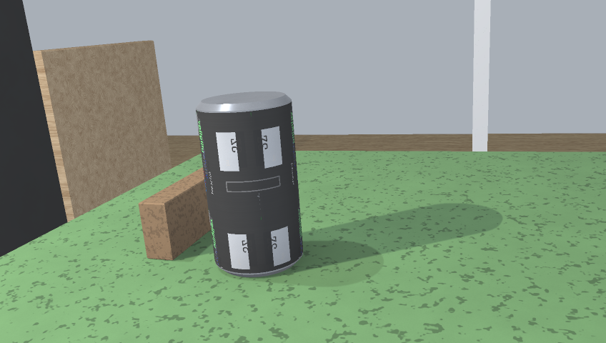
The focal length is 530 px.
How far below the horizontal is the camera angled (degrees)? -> 16 degrees
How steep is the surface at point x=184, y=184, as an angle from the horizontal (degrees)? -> 0 degrees
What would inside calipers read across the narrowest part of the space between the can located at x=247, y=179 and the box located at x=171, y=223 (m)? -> 0.033 m
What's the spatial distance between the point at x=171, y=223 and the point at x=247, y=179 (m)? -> 0.092 m
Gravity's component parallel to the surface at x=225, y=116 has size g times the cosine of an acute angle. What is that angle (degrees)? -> 0 degrees
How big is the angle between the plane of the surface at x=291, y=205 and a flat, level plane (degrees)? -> 90 degrees
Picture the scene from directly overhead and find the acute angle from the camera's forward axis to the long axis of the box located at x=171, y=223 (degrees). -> 19 degrees
